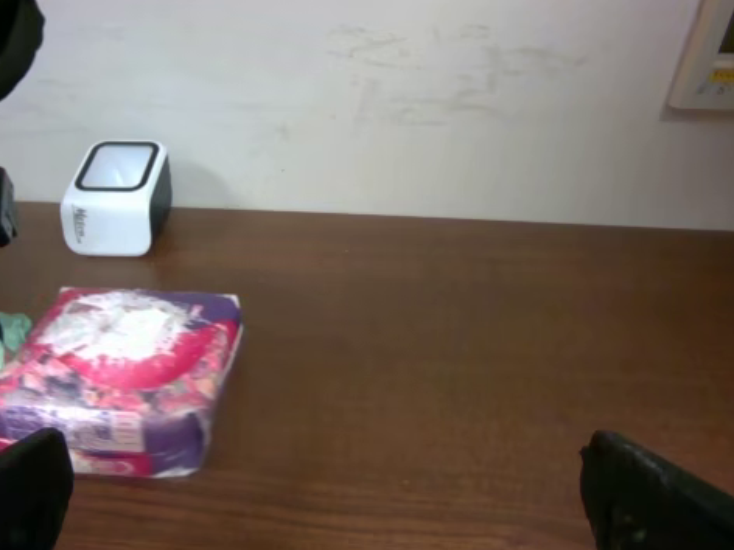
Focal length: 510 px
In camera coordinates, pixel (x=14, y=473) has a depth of 0.075 meters.
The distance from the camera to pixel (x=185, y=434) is 0.260 meters.
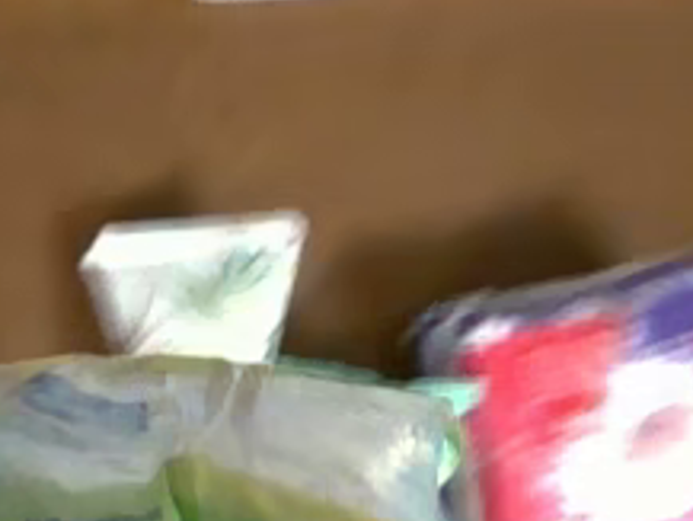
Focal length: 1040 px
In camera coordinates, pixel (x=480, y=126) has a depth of 0.478 meters.
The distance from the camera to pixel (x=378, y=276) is 0.449 meters.
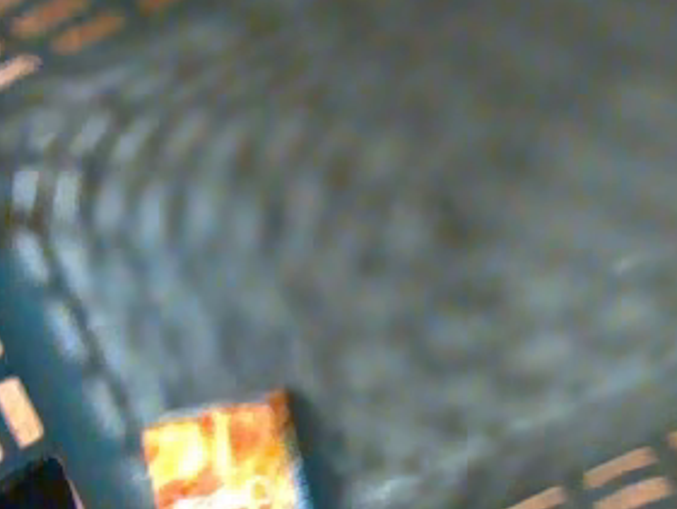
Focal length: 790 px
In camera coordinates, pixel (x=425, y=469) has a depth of 0.321 meters.
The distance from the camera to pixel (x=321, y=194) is 0.317 meters.
